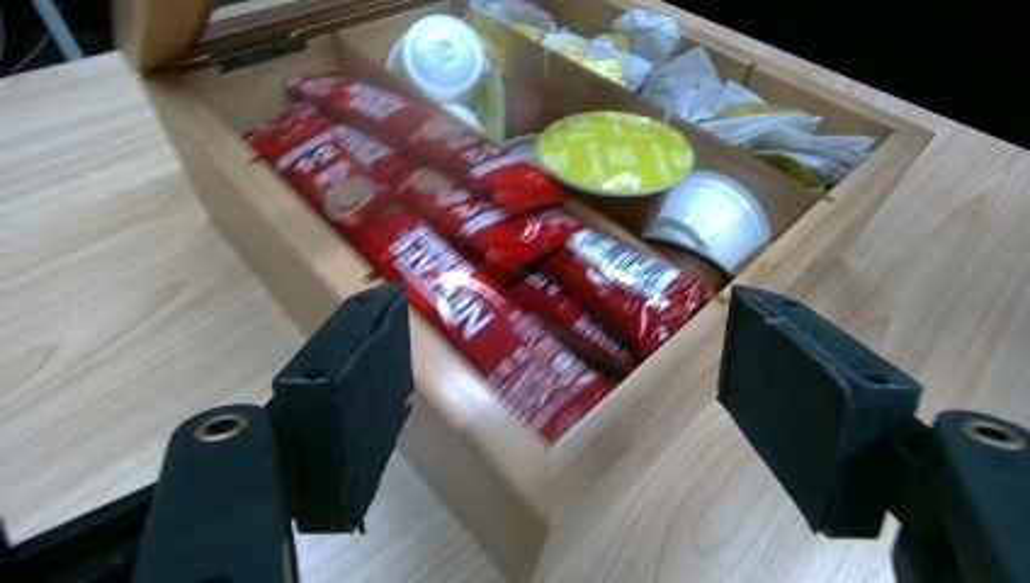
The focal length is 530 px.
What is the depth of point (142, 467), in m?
0.182
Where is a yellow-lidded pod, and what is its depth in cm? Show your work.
Pixel: (615, 151)
Opposite edges: (538, 155), (693, 155)
Size in pixels = 693 - 538 = 155 px
True size ~ 5.3 cm
Depth = focal length * true size / size in pixels = 530 * 5.3 / 155 = 18.1 cm
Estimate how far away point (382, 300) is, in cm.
8.2
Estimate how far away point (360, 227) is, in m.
0.157
